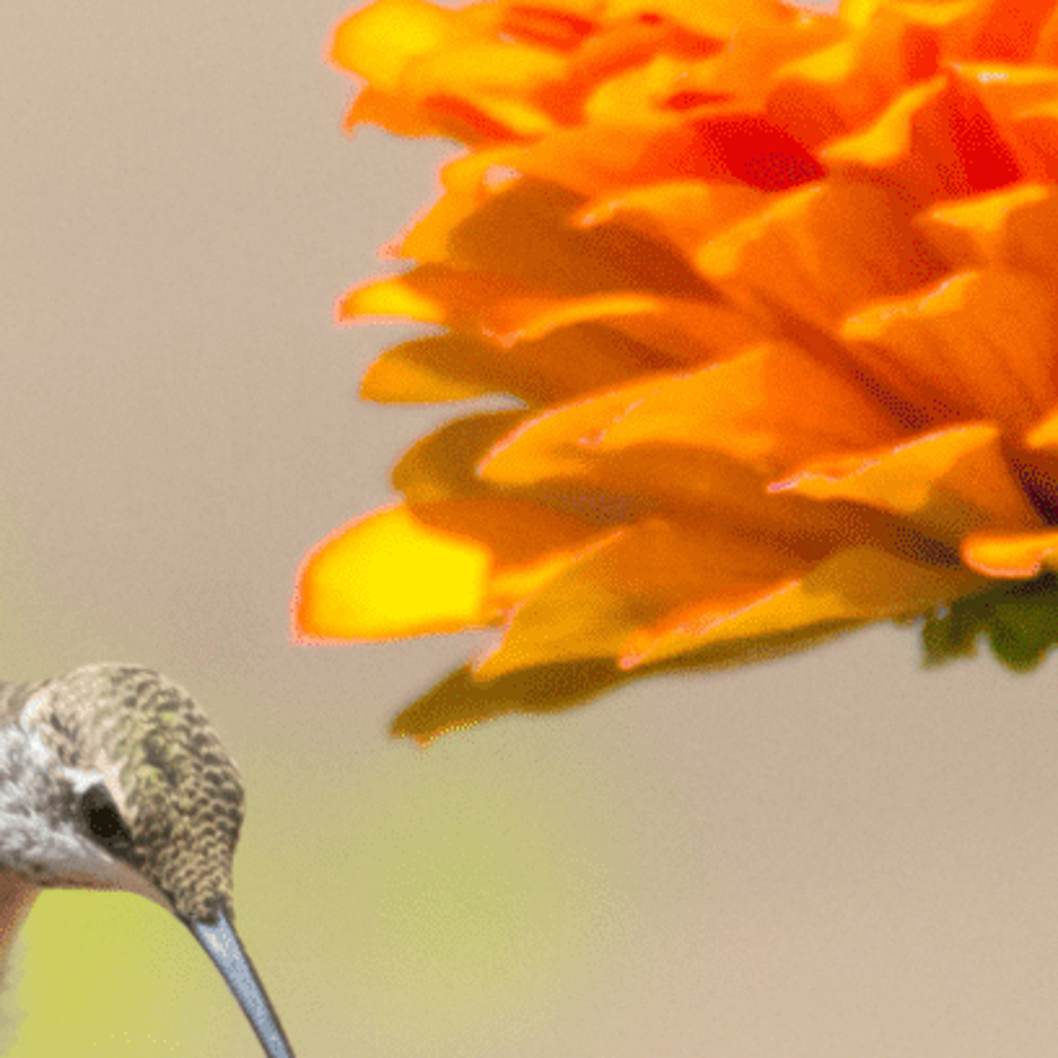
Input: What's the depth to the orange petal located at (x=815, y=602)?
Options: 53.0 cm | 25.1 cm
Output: 25.1 cm
